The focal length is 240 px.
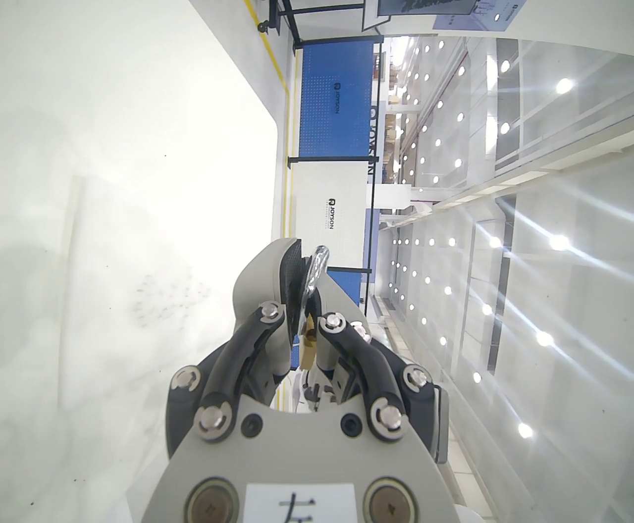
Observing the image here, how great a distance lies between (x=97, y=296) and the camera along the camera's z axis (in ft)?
0.685

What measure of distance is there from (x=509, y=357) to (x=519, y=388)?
746 mm

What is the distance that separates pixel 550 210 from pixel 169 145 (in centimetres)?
769.7

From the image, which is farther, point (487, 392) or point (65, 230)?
point (487, 392)

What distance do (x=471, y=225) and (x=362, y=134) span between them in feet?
19.721

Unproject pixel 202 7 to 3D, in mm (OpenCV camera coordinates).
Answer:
(-608, -1451, 1226)

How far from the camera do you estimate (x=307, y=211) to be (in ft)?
10.490

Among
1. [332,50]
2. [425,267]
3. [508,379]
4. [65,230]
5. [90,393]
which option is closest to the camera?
[65,230]

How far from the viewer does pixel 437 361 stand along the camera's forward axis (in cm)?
794.2

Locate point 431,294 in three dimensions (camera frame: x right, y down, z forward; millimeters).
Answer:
(4448, 1179, 8523)

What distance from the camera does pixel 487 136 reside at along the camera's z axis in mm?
5991

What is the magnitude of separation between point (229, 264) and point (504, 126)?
811.9 cm

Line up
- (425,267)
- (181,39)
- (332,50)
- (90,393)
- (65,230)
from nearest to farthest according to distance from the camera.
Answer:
(65,230) → (90,393) → (181,39) → (332,50) → (425,267)

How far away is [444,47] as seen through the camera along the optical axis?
6.750 metres

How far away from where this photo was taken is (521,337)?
5.604 meters

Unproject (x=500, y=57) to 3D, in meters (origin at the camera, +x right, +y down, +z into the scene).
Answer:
(4.747, -5.102, 5.307)

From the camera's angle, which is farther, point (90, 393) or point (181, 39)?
point (181, 39)

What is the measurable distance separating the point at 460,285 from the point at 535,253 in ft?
7.328

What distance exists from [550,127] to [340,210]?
5370mm

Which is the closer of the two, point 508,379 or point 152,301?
point 152,301

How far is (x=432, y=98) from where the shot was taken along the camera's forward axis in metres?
7.402

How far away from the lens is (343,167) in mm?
3010

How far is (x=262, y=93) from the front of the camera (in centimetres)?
215.2
